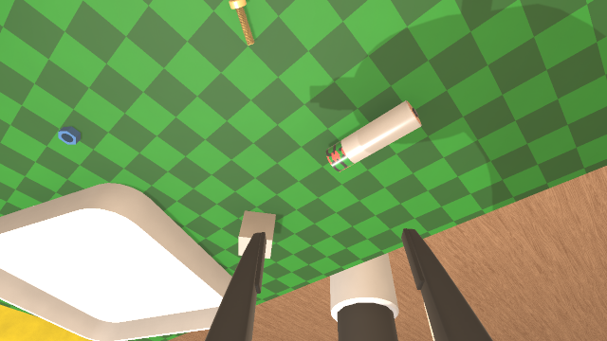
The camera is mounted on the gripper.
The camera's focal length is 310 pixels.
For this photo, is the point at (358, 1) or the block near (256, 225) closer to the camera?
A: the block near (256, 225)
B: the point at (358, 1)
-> B
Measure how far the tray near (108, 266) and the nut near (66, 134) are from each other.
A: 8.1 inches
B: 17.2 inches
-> A
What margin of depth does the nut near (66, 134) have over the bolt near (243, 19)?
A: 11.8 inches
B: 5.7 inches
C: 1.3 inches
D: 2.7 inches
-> D
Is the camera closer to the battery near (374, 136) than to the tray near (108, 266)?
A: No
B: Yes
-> B
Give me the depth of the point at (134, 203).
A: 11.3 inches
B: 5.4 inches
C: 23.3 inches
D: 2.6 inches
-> A
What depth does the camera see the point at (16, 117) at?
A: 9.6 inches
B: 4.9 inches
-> A
